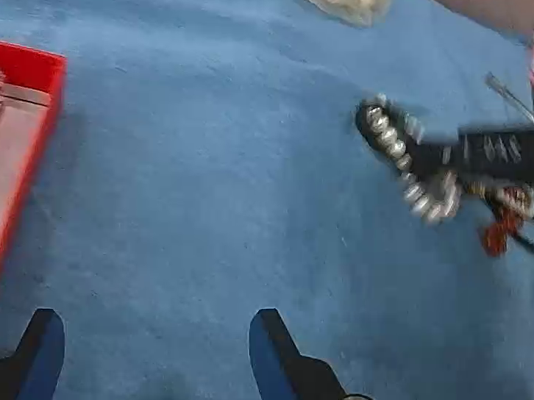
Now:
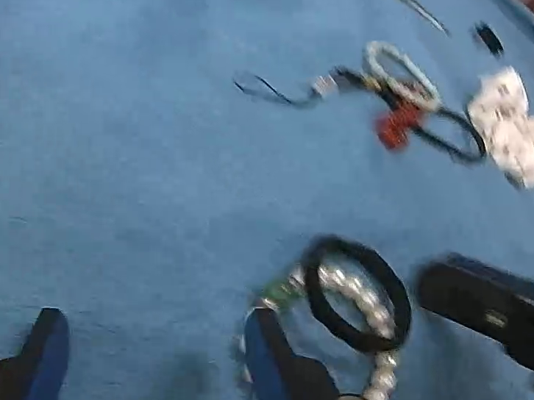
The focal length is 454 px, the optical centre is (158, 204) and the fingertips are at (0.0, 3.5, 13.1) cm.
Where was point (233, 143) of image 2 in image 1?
[367, 253]
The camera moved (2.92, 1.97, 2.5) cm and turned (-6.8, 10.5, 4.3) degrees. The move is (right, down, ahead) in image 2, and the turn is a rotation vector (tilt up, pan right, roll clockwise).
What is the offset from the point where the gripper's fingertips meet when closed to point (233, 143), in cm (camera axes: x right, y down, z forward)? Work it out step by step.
Match in image 1: (367, 253)
Lens distortion: too large to triangulate
Depth by eye ≈ 18.4 cm
Right of the camera = (x - centre x) * depth / focal length = (233 - 158) * 18.4 / 454 = 3.0 cm
Down from the camera = (y - centre y) * depth / focal length = (143 - 204) * 18.4 / 454 = -2.5 cm
Offset = (right, down, depth) - fingertips = (3.0, -2.5, 18.4) - (0.0, 3.5, 13.1) = (3.0, -6.0, 5.3) cm
Would closing now pinch that exact spot? no
